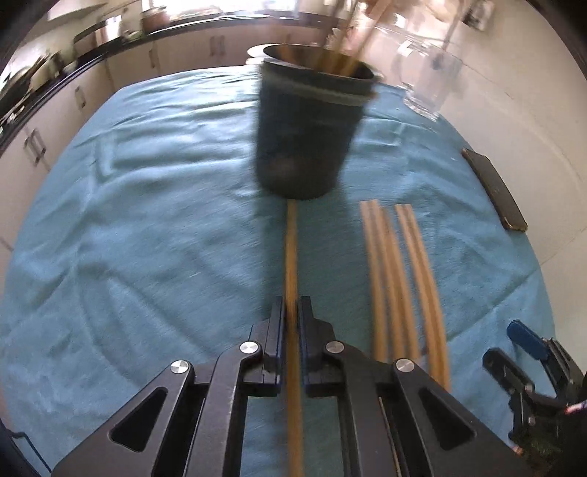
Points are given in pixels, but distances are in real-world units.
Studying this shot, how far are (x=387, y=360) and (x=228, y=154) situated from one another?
20.4cm

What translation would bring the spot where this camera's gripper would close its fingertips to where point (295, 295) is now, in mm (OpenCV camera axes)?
(2, -4, 0)

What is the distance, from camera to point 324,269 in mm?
144

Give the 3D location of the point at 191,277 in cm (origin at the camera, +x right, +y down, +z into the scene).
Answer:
(-6.3, 2.0, 12.9)

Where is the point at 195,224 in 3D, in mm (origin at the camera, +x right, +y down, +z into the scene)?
(-68, -14, 148)

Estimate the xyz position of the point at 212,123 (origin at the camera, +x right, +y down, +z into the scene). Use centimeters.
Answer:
(-8.8, -13.3, 21.3)

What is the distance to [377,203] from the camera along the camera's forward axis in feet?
0.578

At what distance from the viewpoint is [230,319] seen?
0.121 meters

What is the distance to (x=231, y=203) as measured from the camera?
0.526ft

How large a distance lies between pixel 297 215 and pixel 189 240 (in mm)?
78

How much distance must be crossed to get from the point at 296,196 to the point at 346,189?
0.155 feet

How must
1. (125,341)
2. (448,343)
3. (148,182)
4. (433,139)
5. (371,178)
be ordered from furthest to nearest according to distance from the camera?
(433,139), (371,178), (148,182), (448,343), (125,341)

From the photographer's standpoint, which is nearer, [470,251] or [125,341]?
[125,341]

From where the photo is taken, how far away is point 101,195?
0.149 metres

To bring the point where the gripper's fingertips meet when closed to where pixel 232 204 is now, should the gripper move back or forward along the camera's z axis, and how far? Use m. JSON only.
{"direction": "forward", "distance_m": 0.030}

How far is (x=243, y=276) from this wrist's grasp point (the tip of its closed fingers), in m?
0.033

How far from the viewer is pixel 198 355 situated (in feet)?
0.351

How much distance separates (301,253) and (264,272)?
0.090 feet

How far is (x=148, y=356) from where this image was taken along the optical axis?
0.328 ft

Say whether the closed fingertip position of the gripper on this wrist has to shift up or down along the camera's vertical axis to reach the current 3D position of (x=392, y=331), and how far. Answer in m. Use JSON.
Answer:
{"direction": "down", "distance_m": 0.019}

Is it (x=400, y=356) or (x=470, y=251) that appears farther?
(x=470, y=251)

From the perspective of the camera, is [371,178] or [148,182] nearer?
[148,182]

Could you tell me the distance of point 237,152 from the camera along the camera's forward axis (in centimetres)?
19.0

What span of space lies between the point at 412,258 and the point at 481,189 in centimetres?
21.8

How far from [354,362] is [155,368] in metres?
0.109

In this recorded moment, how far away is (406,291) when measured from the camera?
13.7 cm

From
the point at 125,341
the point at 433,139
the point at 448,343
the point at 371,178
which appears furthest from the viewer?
the point at 433,139
